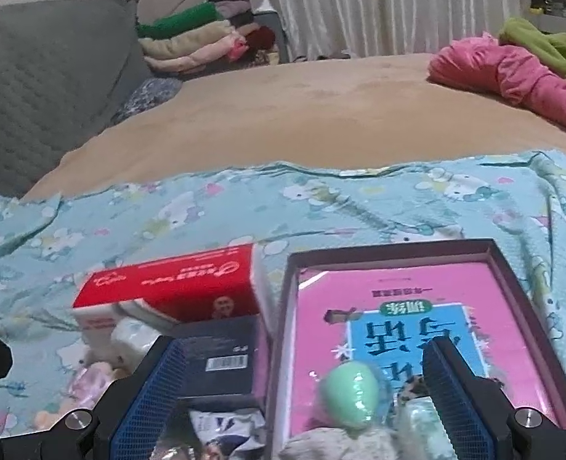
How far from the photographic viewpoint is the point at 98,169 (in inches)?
33.55

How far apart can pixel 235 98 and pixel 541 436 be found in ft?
4.180

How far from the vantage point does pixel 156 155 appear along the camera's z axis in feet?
2.773

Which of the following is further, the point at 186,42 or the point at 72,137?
the point at 186,42

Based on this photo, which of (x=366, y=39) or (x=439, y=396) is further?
(x=366, y=39)

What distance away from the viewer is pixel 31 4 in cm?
103.5

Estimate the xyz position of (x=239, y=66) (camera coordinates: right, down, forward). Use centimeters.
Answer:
(-23.6, -85.9, 187.7)

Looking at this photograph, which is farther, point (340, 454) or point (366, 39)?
point (366, 39)

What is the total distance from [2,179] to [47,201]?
260mm

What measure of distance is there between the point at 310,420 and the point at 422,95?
3.153 feet

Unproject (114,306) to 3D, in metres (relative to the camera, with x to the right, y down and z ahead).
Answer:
(-0.147, 0.065, 0.303)

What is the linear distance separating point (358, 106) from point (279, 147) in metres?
0.308

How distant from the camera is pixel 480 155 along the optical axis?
620 millimetres

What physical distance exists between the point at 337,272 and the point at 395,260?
0.064 metres

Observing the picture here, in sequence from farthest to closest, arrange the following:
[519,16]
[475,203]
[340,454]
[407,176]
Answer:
[519,16], [407,176], [475,203], [340,454]

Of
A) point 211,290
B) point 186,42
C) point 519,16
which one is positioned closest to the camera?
point 211,290

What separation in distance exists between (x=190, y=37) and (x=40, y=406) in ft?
6.195

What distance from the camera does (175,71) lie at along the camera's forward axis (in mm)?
1816

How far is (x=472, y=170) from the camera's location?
57.1cm

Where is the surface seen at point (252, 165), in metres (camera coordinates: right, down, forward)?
(-0.057, -0.119, 0.701)

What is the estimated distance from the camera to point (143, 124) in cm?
113.9

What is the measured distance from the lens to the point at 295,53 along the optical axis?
8.684 ft

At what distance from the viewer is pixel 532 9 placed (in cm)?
223.4
